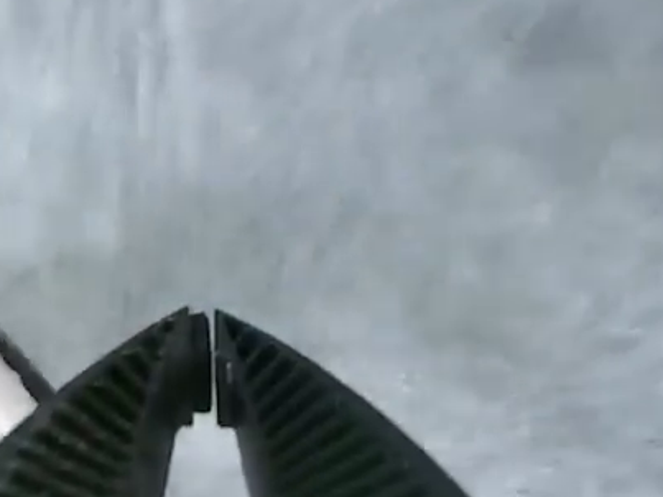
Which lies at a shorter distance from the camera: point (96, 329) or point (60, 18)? The closer one is point (60, 18).
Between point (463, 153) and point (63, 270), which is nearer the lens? The closer one is point (463, 153).
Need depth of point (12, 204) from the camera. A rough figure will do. Point (12, 204) sits about 20 centimetres away.
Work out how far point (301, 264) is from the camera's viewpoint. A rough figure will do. 20 centimetres.
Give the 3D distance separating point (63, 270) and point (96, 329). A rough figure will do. About 2 centimetres, straight-line.
